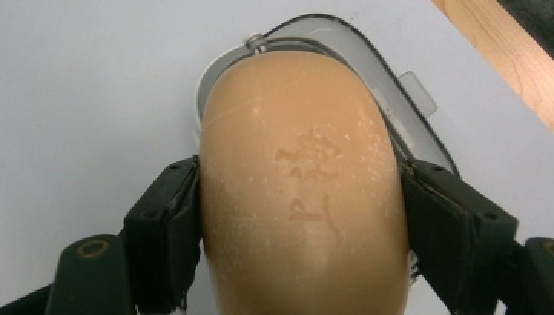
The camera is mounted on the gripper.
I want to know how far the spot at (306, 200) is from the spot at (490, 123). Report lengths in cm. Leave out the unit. 18.5
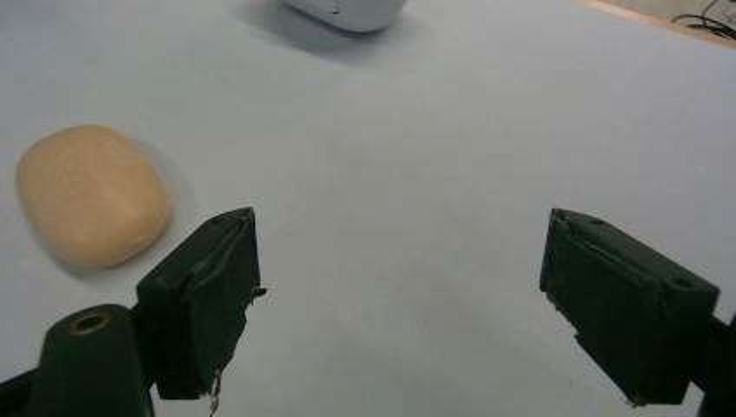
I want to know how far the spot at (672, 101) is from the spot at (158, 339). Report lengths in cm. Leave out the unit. 34.2
